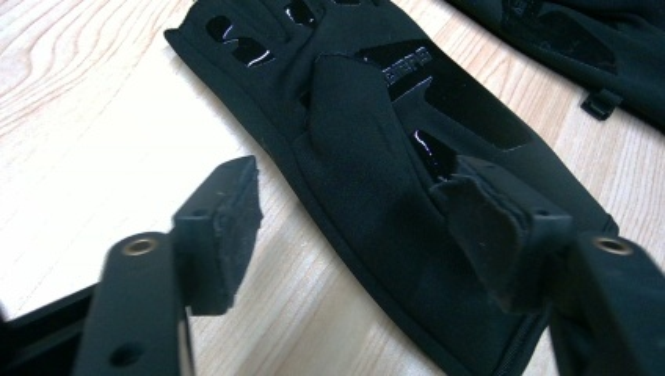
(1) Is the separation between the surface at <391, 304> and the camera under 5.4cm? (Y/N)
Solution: N
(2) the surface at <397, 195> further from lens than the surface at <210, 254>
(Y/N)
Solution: Y
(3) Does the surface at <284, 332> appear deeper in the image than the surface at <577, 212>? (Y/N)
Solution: N
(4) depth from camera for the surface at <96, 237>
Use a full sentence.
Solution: From the viewpoint of this photo, the surface at <96, 237> is 11.2cm away.
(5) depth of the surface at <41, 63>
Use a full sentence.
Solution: The camera's distance to the surface at <41, 63> comes out to 13.2cm.
